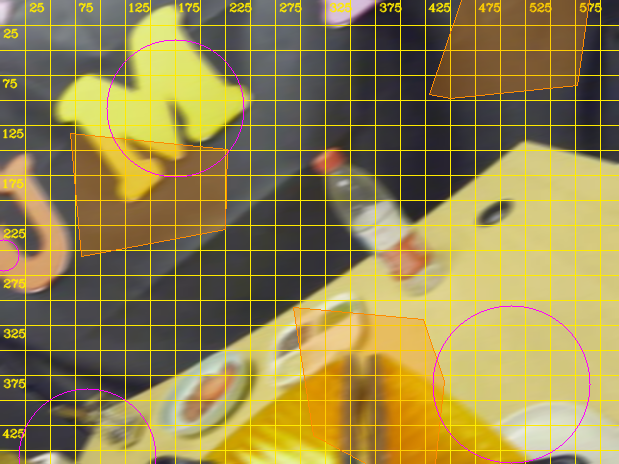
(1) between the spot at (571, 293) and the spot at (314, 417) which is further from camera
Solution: spot at (571, 293)
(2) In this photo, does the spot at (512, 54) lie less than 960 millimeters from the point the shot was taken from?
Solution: yes
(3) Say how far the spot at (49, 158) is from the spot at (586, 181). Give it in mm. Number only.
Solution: 1009
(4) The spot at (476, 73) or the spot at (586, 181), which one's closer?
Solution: spot at (586, 181)
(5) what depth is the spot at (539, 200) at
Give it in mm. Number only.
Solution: 500
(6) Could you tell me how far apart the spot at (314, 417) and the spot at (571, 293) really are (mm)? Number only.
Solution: 335
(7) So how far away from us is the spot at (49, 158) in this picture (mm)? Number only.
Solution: 830
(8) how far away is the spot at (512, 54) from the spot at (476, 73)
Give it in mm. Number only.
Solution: 93
